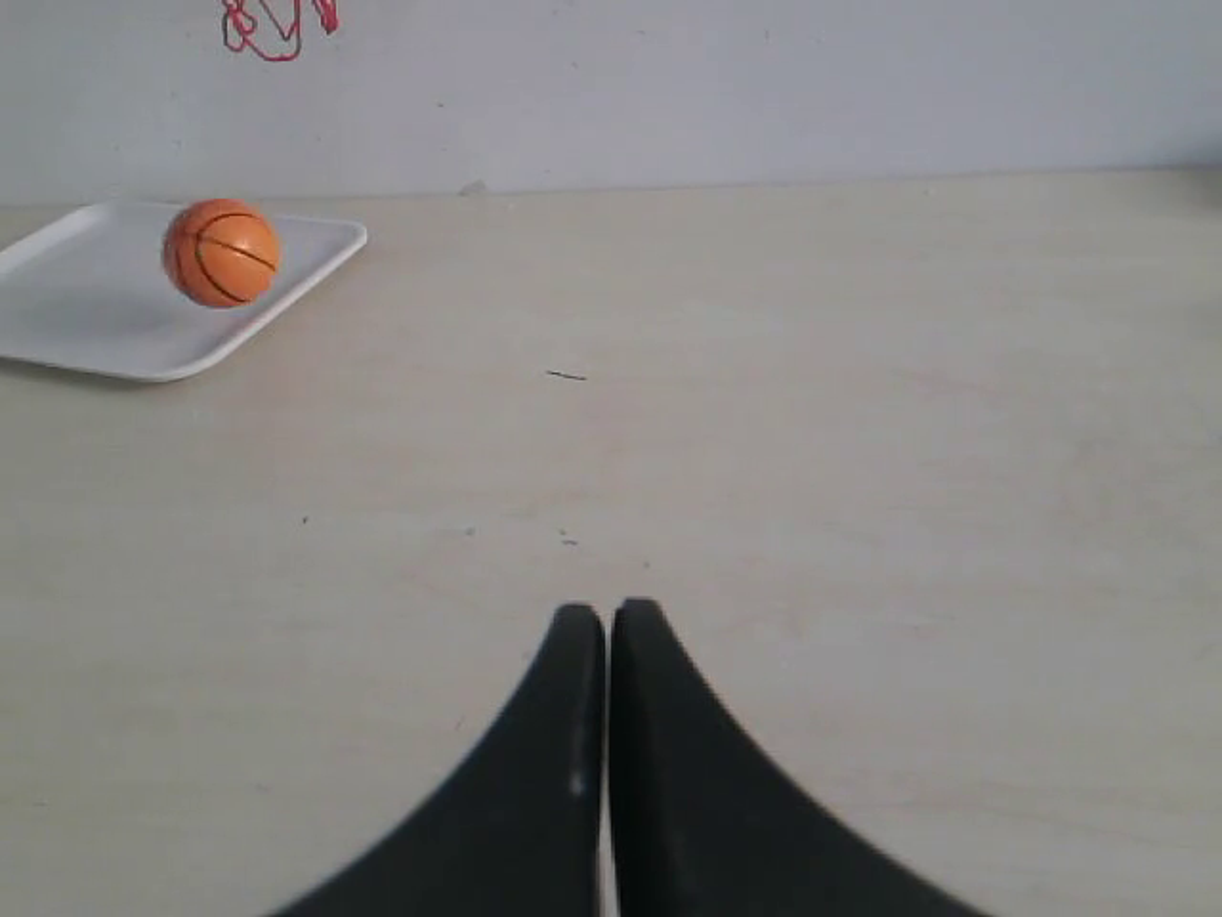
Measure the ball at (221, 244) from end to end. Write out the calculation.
Physical span ≈ 5.8 cm
Endpoints: (221, 199), (221, 306)
Apparent span = 306 - 199 = 107 px
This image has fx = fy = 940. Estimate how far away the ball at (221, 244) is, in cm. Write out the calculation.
Depth = focal length * physical span / apparent span = 940 * 5.8 / 107 = 51.0 cm
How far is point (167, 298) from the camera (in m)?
0.59
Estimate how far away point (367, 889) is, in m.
0.06
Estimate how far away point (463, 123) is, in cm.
66.8
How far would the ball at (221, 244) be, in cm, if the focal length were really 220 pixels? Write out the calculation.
Depth = focal length * physical span / apparent span = 220 * 5.8 / 107 = 11.9 cm
